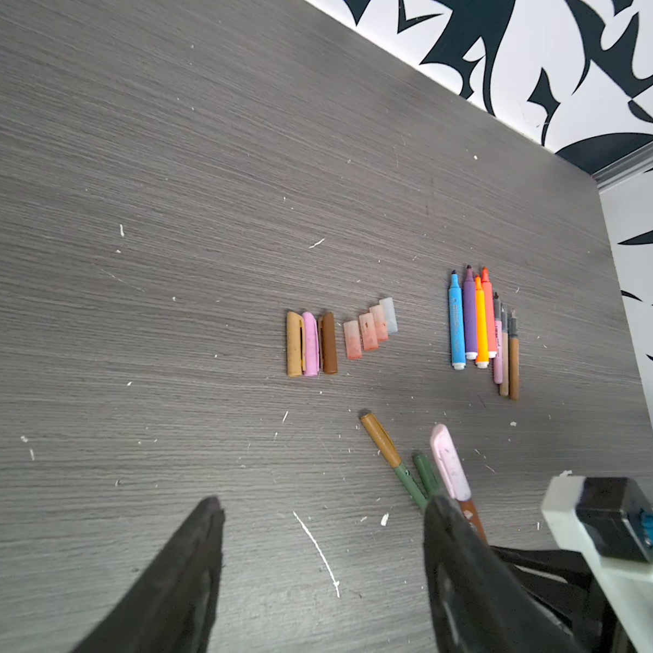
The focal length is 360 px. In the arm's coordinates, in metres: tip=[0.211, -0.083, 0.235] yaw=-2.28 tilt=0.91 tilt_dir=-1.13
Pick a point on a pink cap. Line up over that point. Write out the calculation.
Pink cap: pixel (309, 318)
Spot straight below the gripper: (183, 474)
Error right in the image: about 0.102 m
Error up in the image: about 0.130 m
Image right, in the arm's axes = (cos(yaw), sin(yaw)) = (cos(-2.28), sin(-2.28)) = (-0.651, -0.759)
Image up, in the arm's axes = (-sin(yaw), cos(yaw)) = (0.759, -0.651)
Move = error right * image right + error up * image up = 0.102 * (-0.651, -0.759) + 0.130 * (0.759, -0.651) = (0.032, -0.162) m
Goal = tip + move = (0.211, -0.083) + (0.032, -0.162) = (0.243, -0.245) m
Length of the move = sqrt(0.032^2 + (-0.162)^2) = 0.165 m
Lined up before moving (within 0.02 m)? 0.165 >= 0.02, so no
